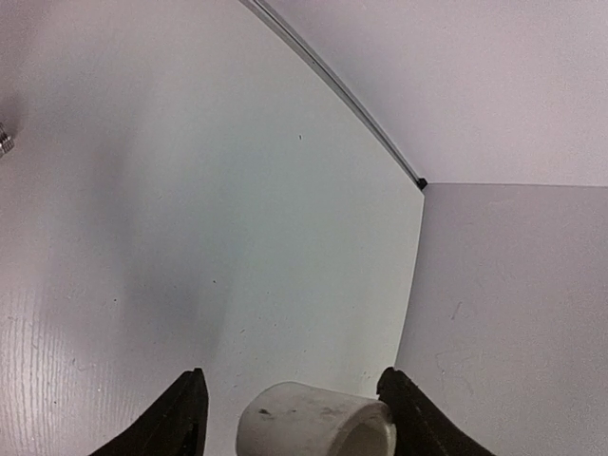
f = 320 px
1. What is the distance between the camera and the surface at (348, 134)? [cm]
45.7 cm, roughly.
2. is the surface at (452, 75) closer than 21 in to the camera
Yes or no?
Yes.
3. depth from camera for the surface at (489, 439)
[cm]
Close to 49.9 cm.
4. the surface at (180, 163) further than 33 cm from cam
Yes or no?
No.
